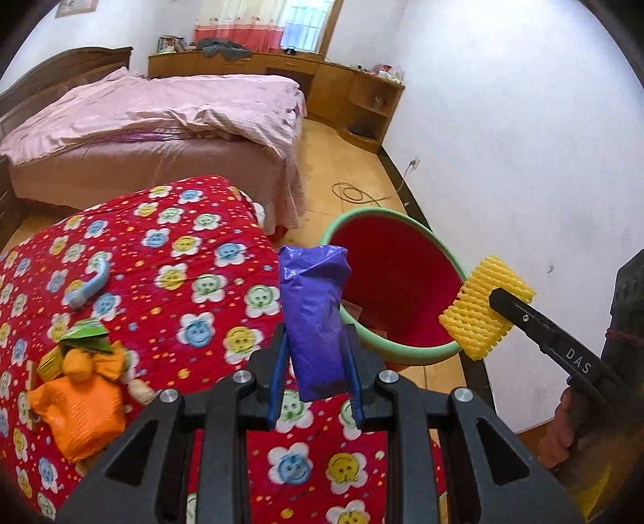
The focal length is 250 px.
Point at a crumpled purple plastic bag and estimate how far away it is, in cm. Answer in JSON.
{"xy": [314, 310], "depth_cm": 10.9}
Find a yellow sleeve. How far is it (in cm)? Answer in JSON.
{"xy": [485, 306], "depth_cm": 16.6}
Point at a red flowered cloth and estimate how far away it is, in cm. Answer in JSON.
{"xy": [181, 242], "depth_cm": 27.3}
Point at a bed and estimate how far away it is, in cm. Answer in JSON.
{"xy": [161, 129], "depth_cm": 68.1}
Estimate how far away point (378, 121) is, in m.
2.270
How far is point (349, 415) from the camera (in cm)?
18.8
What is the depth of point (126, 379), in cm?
15.3
